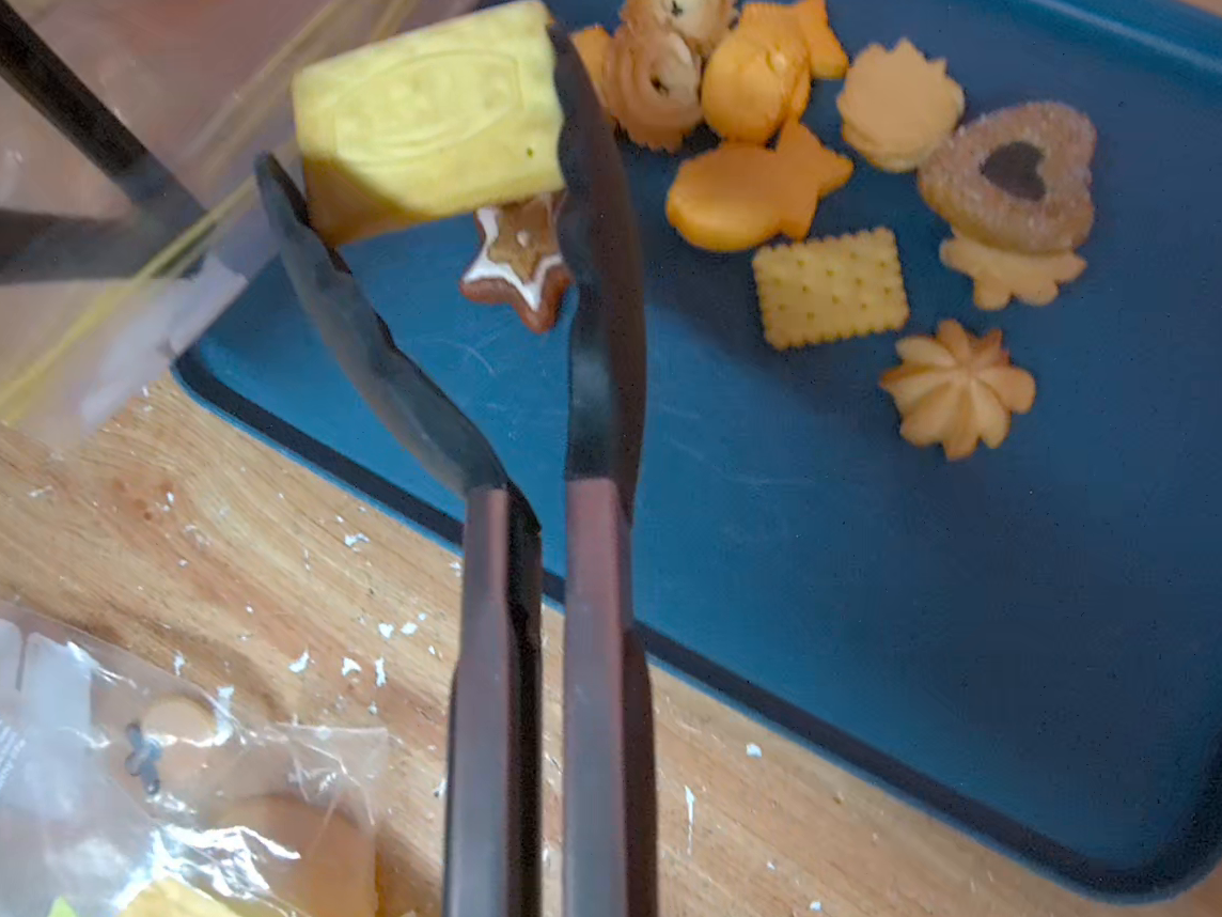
Pick the nearer of the blue tray and the yellow rectangular biscuit at pixel column 429, row 115. Tell me briefly.
That would be the yellow rectangular biscuit.
What is the longest measurement of the yellow rectangular biscuit at pixel column 429, row 115? Tell me briefly.
4.6 centimetres end to end.
Guess how far the cookie at pixel column 1006, row 179 is from the lens. Tell me briefly.
It's about 22.6 centimetres away.
